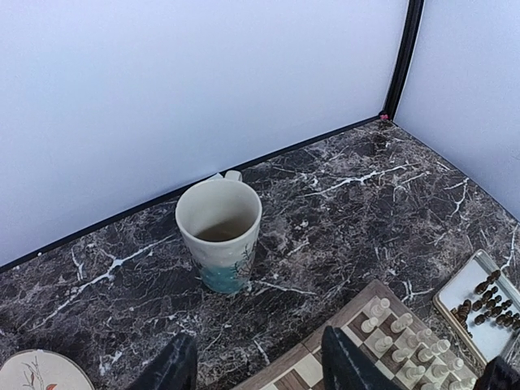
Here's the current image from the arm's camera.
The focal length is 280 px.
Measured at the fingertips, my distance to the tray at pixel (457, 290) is 17.0 in.
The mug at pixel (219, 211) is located 10.3 in from the end effector's fingertips.
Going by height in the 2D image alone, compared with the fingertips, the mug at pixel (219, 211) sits higher.
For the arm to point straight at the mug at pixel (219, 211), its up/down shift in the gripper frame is 2.8 in down.
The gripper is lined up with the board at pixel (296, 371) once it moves 1.8 in right and 8.0 in down.
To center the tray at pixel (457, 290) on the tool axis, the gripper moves 13.0 in right and 7.7 in down.
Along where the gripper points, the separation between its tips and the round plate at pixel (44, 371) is 2.6 in.
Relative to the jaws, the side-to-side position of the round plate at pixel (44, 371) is 11.1 in left.
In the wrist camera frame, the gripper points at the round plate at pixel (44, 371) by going down.
